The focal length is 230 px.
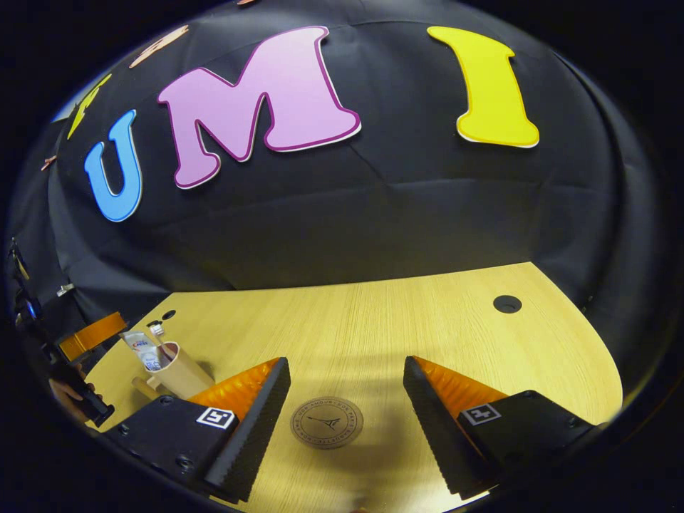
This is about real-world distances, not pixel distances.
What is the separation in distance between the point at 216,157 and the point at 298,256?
10.96 inches

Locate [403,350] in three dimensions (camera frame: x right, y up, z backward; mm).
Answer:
(91, -154, -300)

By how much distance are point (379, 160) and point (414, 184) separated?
71mm

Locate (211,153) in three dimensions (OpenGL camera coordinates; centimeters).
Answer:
(-23.1, 21.3, -32.6)

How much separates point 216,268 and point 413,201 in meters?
0.49

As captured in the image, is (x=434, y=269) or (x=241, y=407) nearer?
(x=241, y=407)

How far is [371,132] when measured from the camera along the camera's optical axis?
11.81 inches

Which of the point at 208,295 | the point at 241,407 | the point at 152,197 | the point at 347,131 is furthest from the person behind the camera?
the point at 208,295

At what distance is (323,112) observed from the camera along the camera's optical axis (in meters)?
0.28

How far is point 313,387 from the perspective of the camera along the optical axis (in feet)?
0.86

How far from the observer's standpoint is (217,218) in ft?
1.37

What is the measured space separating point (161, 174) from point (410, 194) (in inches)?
20.03

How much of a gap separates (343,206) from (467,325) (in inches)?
11.98

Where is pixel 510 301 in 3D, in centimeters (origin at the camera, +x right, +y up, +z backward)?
(30.0, -8.8, -32.0)

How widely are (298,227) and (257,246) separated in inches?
4.37

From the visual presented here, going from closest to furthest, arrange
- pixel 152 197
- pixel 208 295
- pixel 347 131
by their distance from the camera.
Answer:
pixel 347 131 < pixel 152 197 < pixel 208 295

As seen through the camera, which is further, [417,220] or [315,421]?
[417,220]

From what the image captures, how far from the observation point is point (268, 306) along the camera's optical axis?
1.614 feet

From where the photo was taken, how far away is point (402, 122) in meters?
0.28

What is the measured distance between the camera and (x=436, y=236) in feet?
1.31

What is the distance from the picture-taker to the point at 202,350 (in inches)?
15.02

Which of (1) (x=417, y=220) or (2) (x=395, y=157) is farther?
(1) (x=417, y=220)

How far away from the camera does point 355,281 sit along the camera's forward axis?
500mm
